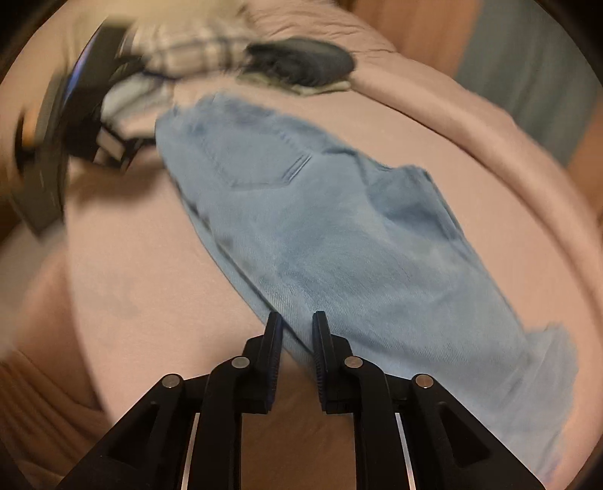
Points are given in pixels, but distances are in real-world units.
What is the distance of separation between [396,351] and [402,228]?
110 mm

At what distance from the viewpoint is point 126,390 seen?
0.118 meters

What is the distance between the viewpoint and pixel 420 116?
37.3cm

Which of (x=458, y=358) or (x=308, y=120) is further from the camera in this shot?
(x=308, y=120)

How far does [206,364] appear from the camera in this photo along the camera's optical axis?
0.139m

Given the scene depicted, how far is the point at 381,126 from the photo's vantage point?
349 millimetres

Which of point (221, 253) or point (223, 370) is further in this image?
point (221, 253)

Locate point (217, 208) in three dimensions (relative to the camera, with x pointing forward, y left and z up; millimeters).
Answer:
(195, 73, 44)

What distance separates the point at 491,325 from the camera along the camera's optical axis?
0.448ft

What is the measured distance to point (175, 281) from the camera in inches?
6.52

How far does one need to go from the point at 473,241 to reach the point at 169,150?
38.3 centimetres

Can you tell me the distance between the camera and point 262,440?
0.370 feet

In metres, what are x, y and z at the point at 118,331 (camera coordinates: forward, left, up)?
(0.140, 0.148, -0.060)

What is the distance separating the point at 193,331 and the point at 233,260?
6.3cm

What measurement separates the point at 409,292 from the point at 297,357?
94 mm

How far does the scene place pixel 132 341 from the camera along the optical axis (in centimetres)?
13.8

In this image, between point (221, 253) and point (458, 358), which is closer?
point (458, 358)

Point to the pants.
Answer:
(339,234)
